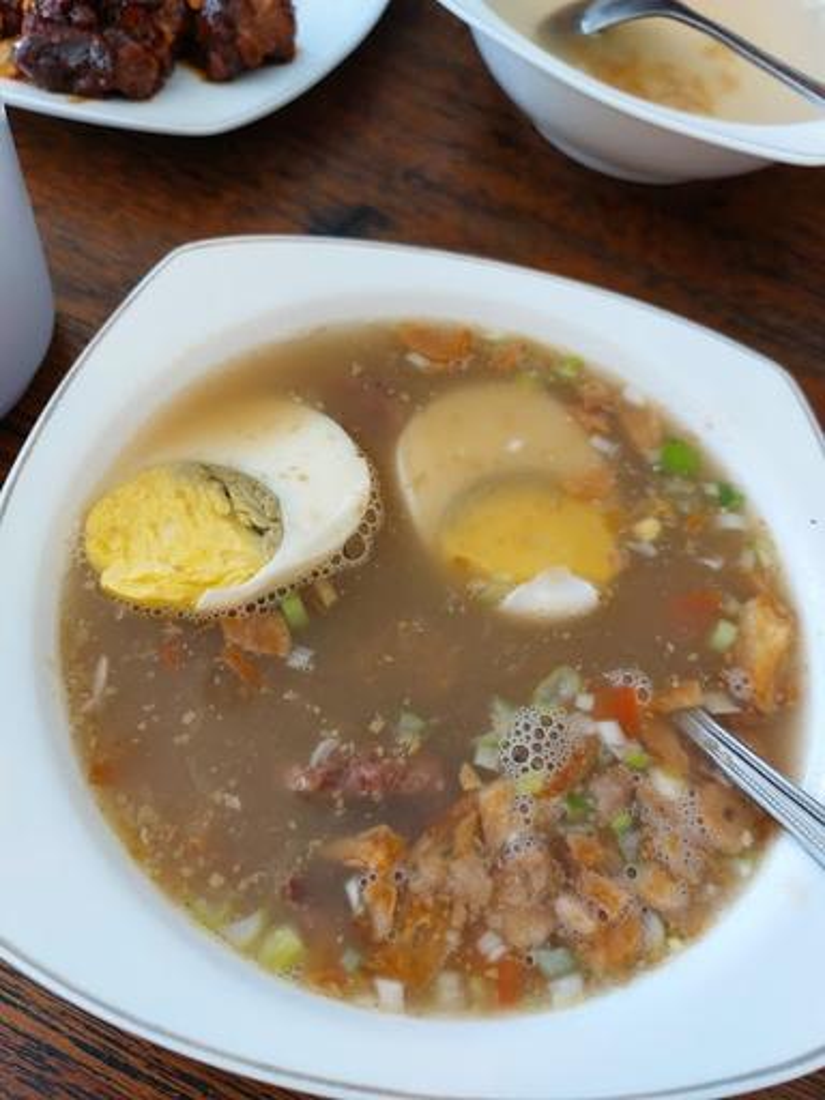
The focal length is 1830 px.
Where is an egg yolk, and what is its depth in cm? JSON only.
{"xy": [170, 540], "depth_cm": 33.7}
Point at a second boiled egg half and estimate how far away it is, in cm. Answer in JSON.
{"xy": [235, 512], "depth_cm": 34.1}
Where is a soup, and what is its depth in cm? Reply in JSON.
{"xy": [437, 671], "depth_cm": 34.2}
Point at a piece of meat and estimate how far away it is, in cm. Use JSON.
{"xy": [368, 774], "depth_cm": 33.0}
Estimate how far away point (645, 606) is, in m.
0.353
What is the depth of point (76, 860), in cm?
30.3
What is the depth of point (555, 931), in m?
0.318
